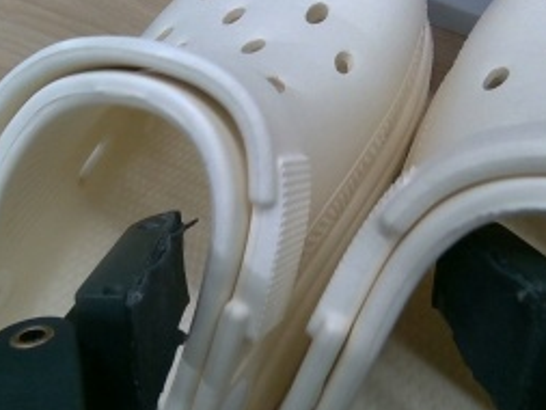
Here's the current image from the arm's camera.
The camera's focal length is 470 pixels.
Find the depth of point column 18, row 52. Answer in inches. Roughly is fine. 10 in
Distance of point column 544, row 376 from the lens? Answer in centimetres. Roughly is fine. 7 cm
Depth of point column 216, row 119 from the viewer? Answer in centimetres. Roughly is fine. 10 cm
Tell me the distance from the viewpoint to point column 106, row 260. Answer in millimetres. 79 mm
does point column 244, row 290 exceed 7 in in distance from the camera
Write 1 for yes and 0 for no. 0
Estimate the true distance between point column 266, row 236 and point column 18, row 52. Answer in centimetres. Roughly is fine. 23 cm
